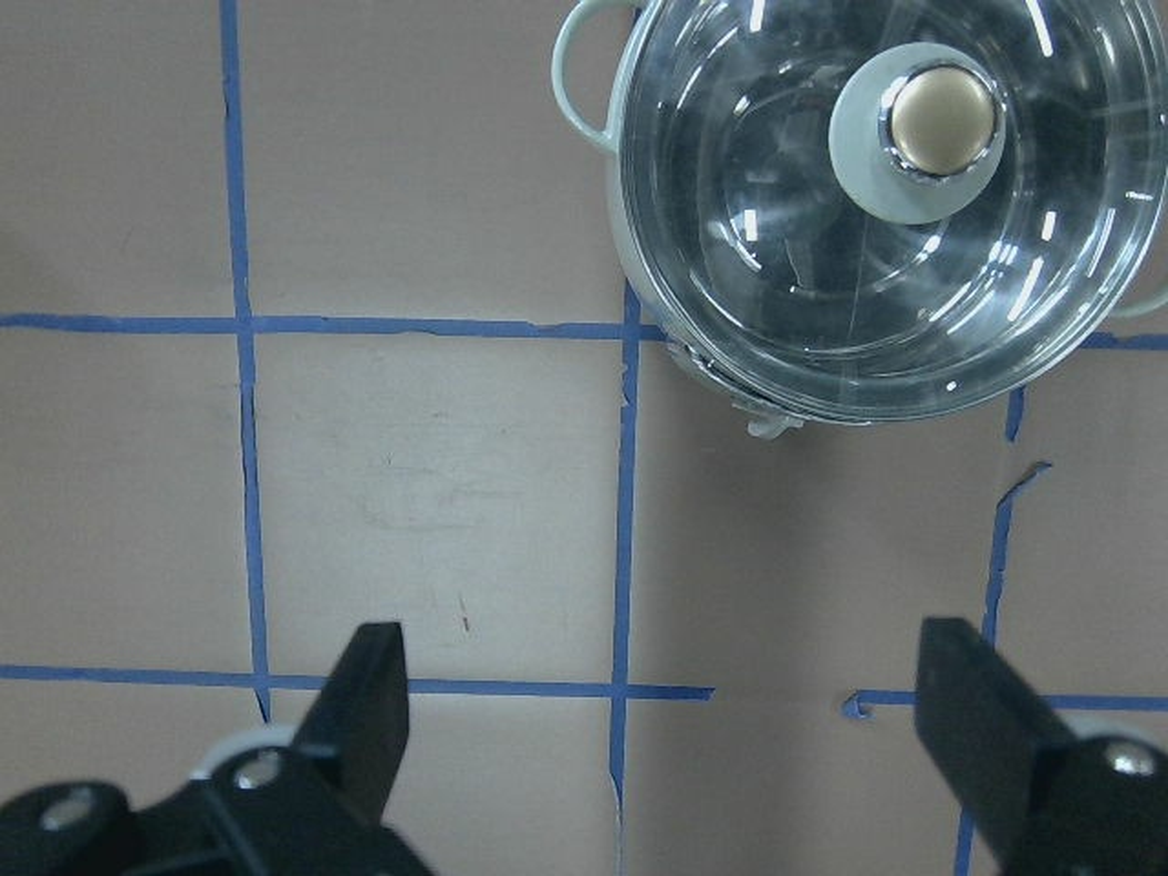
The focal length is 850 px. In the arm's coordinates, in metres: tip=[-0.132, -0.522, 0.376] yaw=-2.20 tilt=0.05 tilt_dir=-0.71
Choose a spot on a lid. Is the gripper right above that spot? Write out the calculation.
Lid: at (895, 199)
Where the gripper would land: (629, 404)
Gap right in the image: about 0.102 m
Gap up in the image: about 0.101 m
Image right, in the arm's axes = (cos(yaw), sin(yaw)) = (cos(-2.20), sin(-2.20)) = (-0.589, -0.808)
Image up, in the arm's axes = (-sin(yaw), cos(yaw)) = (0.808, -0.589)
Move = gap right * image right + gap up * image up = 0.102 * (-0.589, -0.808) + 0.101 * (0.808, -0.589) = (0.022, -0.142) m
New position = tip + move = (-0.132, -0.522) + (0.022, -0.142) = (-0.110, -0.664) m
Distance to move = sqrt(0.022^2 + (-0.142)^2) = 0.144 m
Lined up (within 0.02 m)? 0.144 >= 0.02, so no
